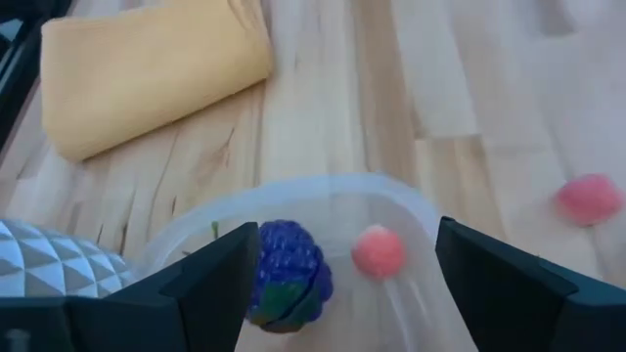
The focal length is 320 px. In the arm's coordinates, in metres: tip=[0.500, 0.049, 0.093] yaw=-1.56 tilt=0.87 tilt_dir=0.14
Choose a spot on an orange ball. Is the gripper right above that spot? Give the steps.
Orange ball: pixel (379, 253)
Where the gripper would land: (358, 285)
Offset right in the picture: about 0.013 m
Offset up in the picture: about 0.012 m
Picture right, in the arm's axes = (cos(yaw), sin(yaw)) = (cos(-1.56), sin(-1.56)) = (0.011, -1.000)
Picture up, in the arm's axes = (-sin(yaw), cos(yaw)) = (1.000, 0.011)
Move = offset right * picture right + offset up * picture up = 0.013 * (0.011, -1.000) + 0.012 * (1.000, 0.011) = (0.012, -0.013) m
Goal = tip + move = (0.500, 0.049) + (0.012, -0.013) = (0.512, 0.036) m
Distance to move = sqrt(0.012^2 + (-0.013)^2) = 0.018 m
Lined up (within 0.02 m)? 0.018 < 0.02, so yes
